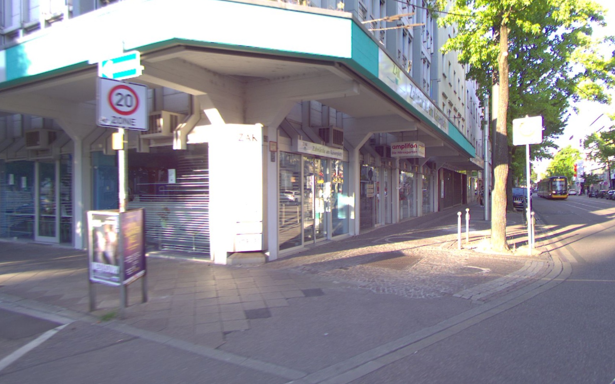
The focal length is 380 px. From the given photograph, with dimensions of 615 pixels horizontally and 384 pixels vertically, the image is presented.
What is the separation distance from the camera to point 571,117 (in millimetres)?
39915

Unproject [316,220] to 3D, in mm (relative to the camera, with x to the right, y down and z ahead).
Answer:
(270, 789, 11136)

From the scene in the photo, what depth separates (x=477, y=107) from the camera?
152ft

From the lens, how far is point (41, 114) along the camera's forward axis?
9026mm

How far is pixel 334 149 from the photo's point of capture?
10418mm

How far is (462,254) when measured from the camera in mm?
8482

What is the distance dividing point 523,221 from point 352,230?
10.2m

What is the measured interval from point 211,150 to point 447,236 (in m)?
7.61

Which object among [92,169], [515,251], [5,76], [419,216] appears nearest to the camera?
[5,76]

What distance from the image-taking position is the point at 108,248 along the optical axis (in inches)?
366

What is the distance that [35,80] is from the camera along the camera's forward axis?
23.1 feet

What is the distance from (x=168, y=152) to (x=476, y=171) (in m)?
36.2

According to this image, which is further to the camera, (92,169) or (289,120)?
(92,169)

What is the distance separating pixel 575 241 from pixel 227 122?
10506 mm

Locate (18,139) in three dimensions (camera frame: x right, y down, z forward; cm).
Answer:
(-870, -154, 1180)

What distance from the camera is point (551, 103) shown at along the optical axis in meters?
23.3

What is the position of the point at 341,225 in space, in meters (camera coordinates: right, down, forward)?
(1.06, 1.02, 11.94)

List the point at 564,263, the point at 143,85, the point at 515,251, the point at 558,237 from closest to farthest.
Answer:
the point at 143,85, the point at 564,263, the point at 515,251, the point at 558,237

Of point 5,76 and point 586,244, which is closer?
point 5,76

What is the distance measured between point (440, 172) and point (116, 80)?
22485 millimetres

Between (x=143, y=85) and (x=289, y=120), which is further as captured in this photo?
(x=289, y=120)

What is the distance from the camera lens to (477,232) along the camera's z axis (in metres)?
12.6

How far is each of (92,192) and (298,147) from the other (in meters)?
5.53
